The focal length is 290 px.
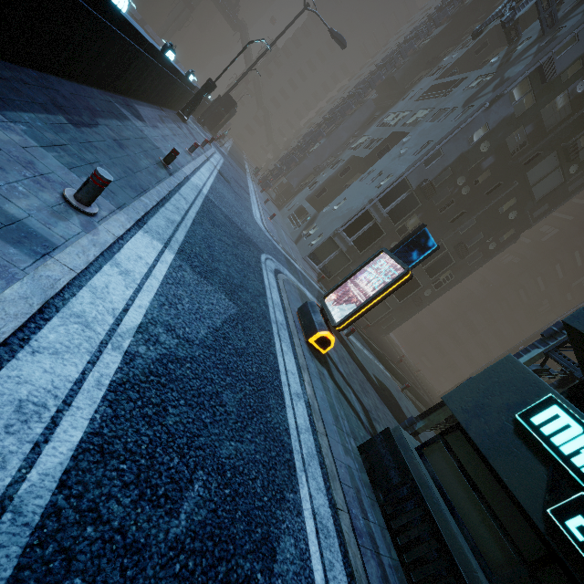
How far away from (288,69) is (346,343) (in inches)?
3187

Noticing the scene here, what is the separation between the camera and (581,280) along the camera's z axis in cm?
4581

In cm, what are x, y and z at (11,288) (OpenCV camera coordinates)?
(-245, -3, 255)

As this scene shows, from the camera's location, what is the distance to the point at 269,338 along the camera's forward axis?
21.2 ft

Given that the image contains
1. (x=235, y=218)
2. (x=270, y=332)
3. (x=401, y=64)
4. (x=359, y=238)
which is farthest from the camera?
(x=401, y=64)

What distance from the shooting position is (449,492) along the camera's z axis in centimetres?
499

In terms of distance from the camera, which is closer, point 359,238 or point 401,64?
point 359,238

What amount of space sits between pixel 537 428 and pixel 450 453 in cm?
148

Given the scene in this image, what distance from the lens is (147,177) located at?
7.04 meters

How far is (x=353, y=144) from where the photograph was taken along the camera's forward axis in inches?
1175

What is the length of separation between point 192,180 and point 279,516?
33.9ft

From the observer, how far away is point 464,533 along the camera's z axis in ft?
14.7

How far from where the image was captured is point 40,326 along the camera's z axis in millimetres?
2592

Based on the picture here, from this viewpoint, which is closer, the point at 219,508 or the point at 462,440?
the point at 219,508

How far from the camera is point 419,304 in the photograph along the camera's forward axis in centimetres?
2578

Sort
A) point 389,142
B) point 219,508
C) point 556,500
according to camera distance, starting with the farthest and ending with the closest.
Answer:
1. point 389,142
2. point 556,500
3. point 219,508

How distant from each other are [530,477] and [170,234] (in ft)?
23.7

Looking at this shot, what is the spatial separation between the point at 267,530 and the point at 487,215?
24700mm

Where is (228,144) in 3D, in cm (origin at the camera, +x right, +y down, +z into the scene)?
(-863, -2006, 3975)

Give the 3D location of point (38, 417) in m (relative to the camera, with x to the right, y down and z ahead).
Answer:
(-1.83, 0.91, 2.11)

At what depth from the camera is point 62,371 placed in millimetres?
2451

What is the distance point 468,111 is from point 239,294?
19.9 m

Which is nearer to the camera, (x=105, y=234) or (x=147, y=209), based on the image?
(x=105, y=234)
